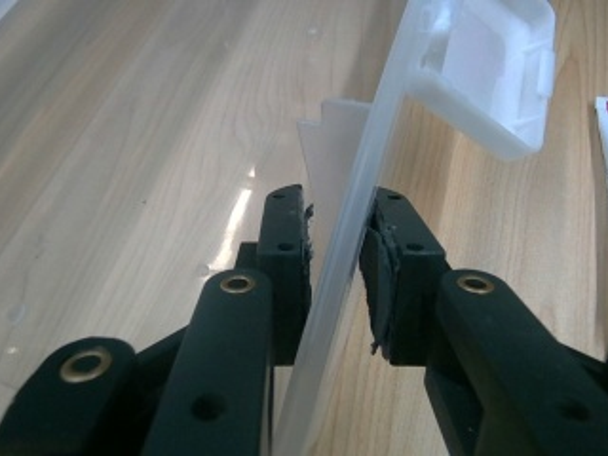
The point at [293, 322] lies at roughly 8.4 cm from the camera.
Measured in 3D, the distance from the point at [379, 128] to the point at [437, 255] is 3.1 cm.
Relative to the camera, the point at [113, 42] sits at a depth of 26.6 cm.
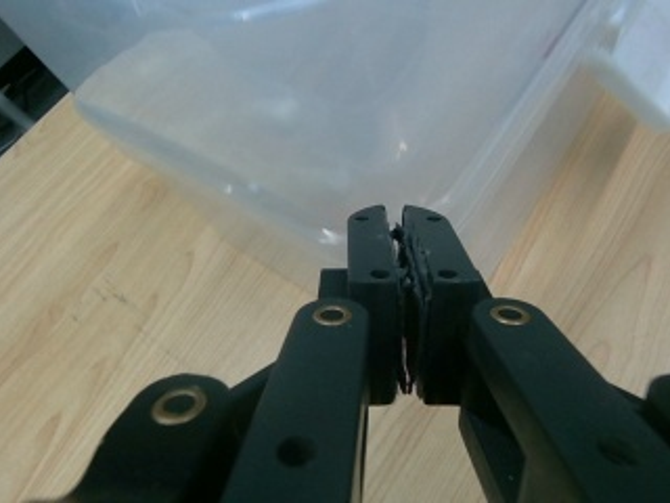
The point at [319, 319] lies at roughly 7.7 cm from the camera.
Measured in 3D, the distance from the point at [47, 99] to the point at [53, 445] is 179.0 cm.
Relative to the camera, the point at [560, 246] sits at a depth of 22.4 cm.
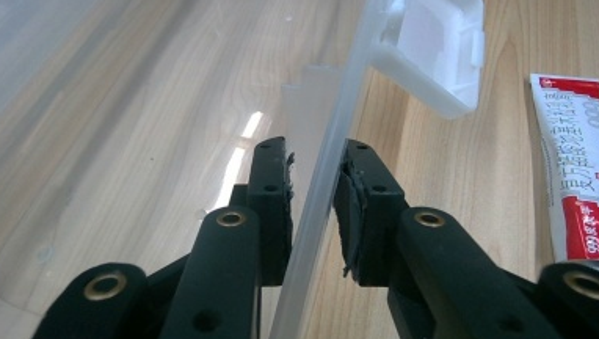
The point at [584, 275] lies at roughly 6.2 cm from the camera.
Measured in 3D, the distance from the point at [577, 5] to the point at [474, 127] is 13.2 cm.
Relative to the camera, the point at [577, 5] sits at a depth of 23.8 cm.
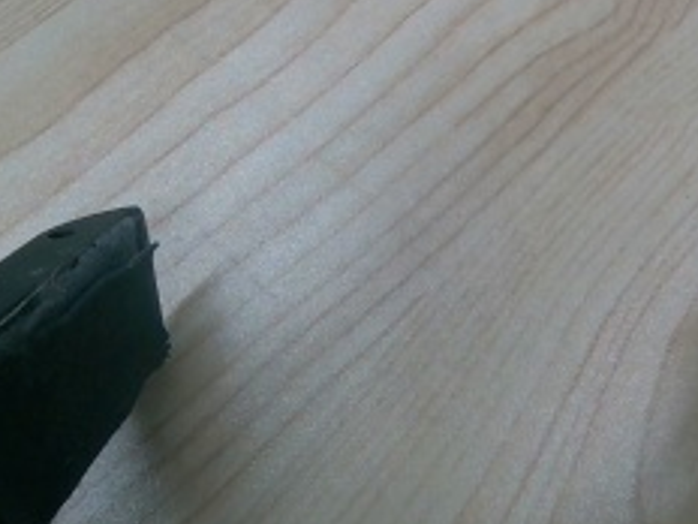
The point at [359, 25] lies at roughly 11.8 cm from the camera.
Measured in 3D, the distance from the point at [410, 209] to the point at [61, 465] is 5.9 cm.
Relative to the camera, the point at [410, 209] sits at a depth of 10.4 cm.
